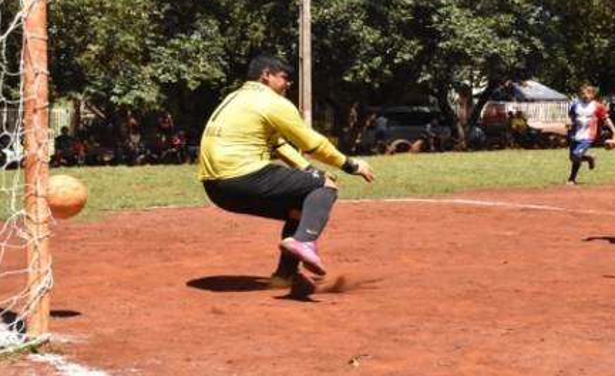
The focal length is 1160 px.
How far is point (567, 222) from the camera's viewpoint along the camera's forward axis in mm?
13616

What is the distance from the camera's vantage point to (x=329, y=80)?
36.5m

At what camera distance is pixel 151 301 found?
8.13 meters

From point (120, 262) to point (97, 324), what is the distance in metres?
2.99

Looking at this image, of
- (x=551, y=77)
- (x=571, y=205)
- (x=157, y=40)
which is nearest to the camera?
(x=571, y=205)

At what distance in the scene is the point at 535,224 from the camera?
529 inches

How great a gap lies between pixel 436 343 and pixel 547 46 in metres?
33.6

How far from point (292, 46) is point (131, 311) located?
28132 millimetres

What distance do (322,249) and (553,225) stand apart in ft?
11.3

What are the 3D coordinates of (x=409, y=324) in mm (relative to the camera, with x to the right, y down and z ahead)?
(628, 839, 7147)

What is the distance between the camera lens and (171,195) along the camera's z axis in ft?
60.0

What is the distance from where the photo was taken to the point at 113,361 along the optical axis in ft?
20.2

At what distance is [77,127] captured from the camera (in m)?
39.5

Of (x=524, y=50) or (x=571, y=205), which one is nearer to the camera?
(x=571, y=205)

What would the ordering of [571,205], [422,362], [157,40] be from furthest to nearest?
[157,40]
[571,205]
[422,362]

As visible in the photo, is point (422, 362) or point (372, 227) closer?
point (422, 362)

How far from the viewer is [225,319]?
7402 mm

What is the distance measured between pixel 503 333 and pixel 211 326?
1778mm

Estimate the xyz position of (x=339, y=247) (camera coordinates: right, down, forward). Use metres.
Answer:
(0.32, 0.58, 11.39)

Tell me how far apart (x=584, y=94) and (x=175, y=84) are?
16738 millimetres

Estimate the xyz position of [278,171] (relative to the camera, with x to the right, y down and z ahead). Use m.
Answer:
(-0.21, -0.12, 8.30)

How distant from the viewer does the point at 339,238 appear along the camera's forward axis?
12.1 metres

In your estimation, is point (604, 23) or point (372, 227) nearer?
point (372, 227)
